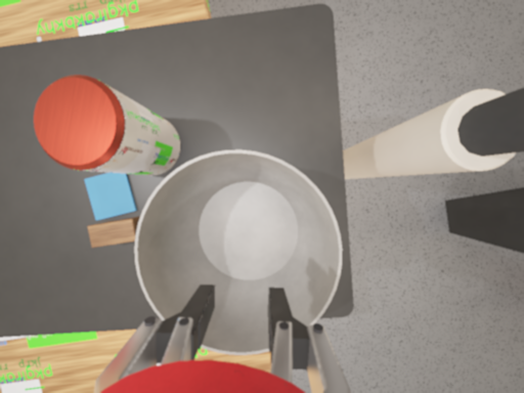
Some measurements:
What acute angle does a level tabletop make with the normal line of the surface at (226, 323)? approximately 6°
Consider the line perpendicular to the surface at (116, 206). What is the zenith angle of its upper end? approximately 0°
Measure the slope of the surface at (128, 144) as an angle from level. approximately 90°
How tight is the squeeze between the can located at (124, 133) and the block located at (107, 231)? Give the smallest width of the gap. approximately 2.1 inches
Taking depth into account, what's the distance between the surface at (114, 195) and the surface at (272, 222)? approximately 8.2 inches
